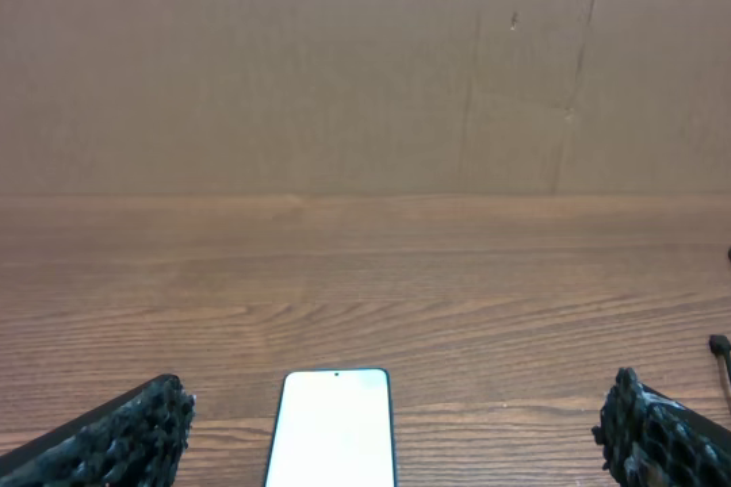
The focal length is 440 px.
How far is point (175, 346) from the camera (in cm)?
34.7
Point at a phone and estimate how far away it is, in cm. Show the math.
Pixel: (330, 451)
Edges: (275, 428), (391, 428)
Apparent size = 391 − 275 = 116 px
Actual size ≈ 7.4 cm
Depth = focal length × actual size / apparent size = 440 × 7.4 / 116 = 28.1 cm
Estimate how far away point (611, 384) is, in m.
0.33
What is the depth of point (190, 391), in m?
0.31
